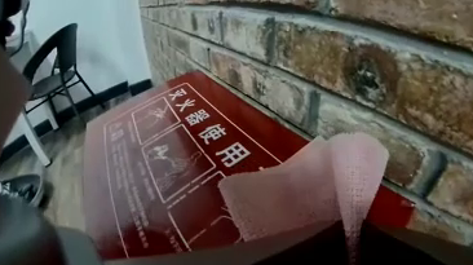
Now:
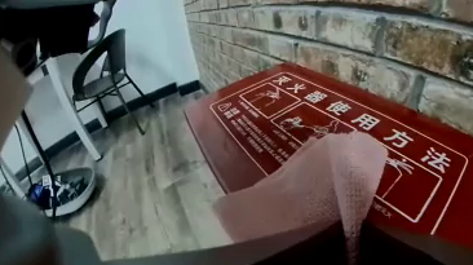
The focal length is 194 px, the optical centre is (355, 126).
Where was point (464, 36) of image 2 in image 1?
[357, 40]
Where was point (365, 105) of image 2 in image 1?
[243, 130]
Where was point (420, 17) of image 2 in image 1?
[309, 15]
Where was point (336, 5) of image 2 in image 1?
[234, 5]
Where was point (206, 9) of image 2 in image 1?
[151, 5]
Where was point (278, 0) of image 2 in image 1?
[194, 0]
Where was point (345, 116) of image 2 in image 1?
[212, 147]
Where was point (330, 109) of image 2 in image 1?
[202, 135]
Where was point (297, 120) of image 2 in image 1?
[163, 150]
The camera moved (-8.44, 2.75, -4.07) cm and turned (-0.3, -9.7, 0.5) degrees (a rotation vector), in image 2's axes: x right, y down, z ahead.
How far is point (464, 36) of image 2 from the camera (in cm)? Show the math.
Same point in image 1: (357, 40)
Lens distortion: too large to triangulate
Depth by eye: about 16.6 cm
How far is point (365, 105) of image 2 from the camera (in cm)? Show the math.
Same point in image 1: (243, 130)
Lens distortion: too large to triangulate
Depth by eye: about 22.1 cm
